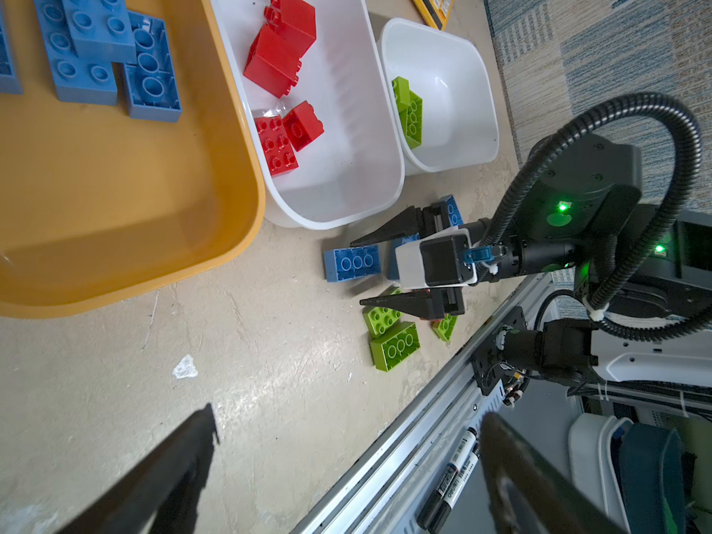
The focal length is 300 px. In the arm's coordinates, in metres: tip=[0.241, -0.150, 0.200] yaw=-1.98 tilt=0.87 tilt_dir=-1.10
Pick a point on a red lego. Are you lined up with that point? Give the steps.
Red lego: pixel (273, 63)
Going straight down, the gripper lands at: (204, 358)
Error right in the picture ≈ 0.033 m
Error up in the picture ≈ 0.239 m
Picture right, in the arm's axes = (cos(yaw), sin(yaw)) = (cos(-1.98), sin(-1.98)) = (-0.398, -0.917)
Picture up, in the arm's axes = (-sin(yaw), cos(yaw)) = (0.917, -0.398)
Move = error right × picture right + error up × picture up = 0.033 × (-0.398, -0.917) + 0.239 × (0.917, -0.398) = (0.206, -0.125) m
Target = tip + move = (0.241, -0.150) + (0.206, -0.125) = (0.447, -0.275) m
Length of the move = √(0.206² + (-0.125)²) = 0.241 m
Lined up (within 0.02 m)? 0.241 ≥ 0.02, so no
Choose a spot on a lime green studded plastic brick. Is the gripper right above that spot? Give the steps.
Lime green studded plastic brick: pixel (398, 343)
Going straight down, the gripper lands at: (204, 358)
Error right in the picture ≈ 0.209 m
Error up in the picture ≈ -0.001 m
Picture right, in the arm's axes = (cos(yaw), sin(yaw)) = (cos(-1.98), sin(-1.98)) = (-0.398, -0.917)
Picture up, in the arm's axes = (-sin(yaw), cos(yaw)) = (0.917, -0.398)
Move = error right × picture right + error up × picture up = 0.209 × (-0.398, -0.917) + (-0.001) × (0.917, -0.398) = (-0.084, -0.191) m
Target = tip + move = (0.241, -0.150) + (-0.084, -0.191) = (0.157, -0.341) m
Length of the move = √((-0.084)² + (-0.191)²) = 0.209 m
Lined up (within 0.02 m)? 0.209 ≥ 0.02, so no
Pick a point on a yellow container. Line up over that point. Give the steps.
Yellow container: pixel (93, 204)
Going straight down, the gripper lands at: (204, 358)
Error right in the picture ≈ -0.079 m
Error up in the picture ≈ 0.103 m
Picture right, in the arm's axes = (cos(yaw), sin(yaw)) = (cos(-1.98), sin(-1.98)) = (-0.398, -0.917)
Picture up, in the arm's axes = (-sin(yaw), cos(yaw)) = (0.917, -0.398)
Move = error right × picture right + error up × picture up = -0.079 × (-0.398, -0.917) + 0.103 × (0.917, -0.398) = (0.126, 0.031) m
Target = tip + move = (0.241, -0.150) + (0.126, 0.031) = (0.367, -0.119) m
Length of the move = √(0.126² + 0.031²) = 0.130 m
Lined up before moving (within 0.02 m)? 0.130 ≥ 0.02, so no
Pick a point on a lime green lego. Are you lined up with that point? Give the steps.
Lime green lego: pixel (407, 101)
Going straight down, the gripper lands at: (204, 358)
Error right in the picture ≈ 0.212 m
Error up in the picture ≈ 0.280 m
Picture right, in the arm's axes = (cos(yaw), sin(yaw)) = (cos(-1.98), sin(-1.98)) = (-0.398, -0.917)
Picture up, in the arm's axes = (-sin(yaw), cos(yaw)) = (0.917, -0.398)
Move = error right × picture right + error up × picture up = 0.212 × (-0.398, -0.917) + 0.280 × (0.917, -0.398) = (0.172, -0.306) m
Target = tip + move = (0.241, -0.150) + (0.172, -0.306) = (0.413, -0.456) m
Length of the move = √(0.172² + (-0.306)²) = 0.351 m
Lined up (within 0.02 m)? 0.351 ≥ 0.02, so no
